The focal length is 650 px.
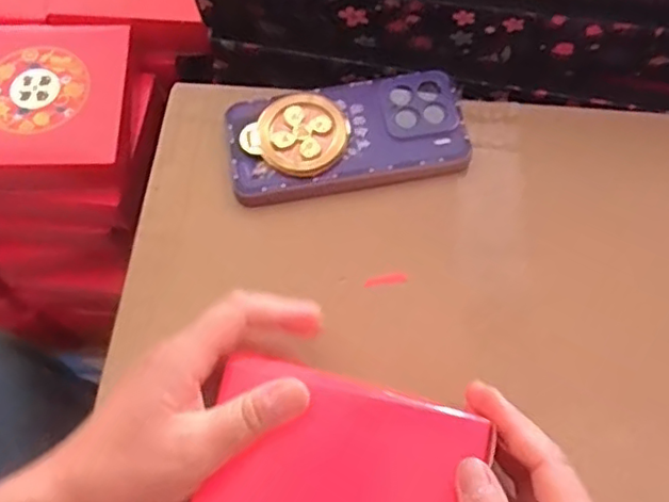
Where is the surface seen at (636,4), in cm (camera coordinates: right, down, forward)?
(18.5, -15.1, 40.0)

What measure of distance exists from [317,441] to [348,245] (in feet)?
0.410

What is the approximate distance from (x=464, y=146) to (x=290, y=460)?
0.221 meters

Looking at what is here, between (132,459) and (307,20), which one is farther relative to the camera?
(307,20)

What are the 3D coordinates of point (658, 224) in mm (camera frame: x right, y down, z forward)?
(199, -16, 401)

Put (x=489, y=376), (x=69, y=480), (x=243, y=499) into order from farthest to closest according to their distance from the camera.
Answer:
(x=489, y=376) → (x=243, y=499) → (x=69, y=480)

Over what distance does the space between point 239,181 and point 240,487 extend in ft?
0.605

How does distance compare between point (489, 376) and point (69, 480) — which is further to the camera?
point (489, 376)

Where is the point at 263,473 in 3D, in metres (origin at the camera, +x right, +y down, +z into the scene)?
(-0.034, 0.107, 0.314)

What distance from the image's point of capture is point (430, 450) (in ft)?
1.074

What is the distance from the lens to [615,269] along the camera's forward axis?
0.395 meters

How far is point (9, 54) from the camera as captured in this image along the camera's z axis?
50.7 cm

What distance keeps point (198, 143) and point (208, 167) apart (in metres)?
0.021

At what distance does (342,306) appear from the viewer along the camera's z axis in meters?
0.381

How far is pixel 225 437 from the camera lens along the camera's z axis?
10.82 inches

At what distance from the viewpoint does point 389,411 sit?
1.088ft

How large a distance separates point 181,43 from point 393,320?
0.327 m

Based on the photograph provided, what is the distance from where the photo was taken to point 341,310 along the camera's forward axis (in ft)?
1.246

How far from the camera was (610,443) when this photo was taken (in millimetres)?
349

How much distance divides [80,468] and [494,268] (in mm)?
253

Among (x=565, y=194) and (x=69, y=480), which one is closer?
(x=69, y=480)

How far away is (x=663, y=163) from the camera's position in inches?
16.12

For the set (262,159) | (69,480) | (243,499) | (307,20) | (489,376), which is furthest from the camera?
(307,20)
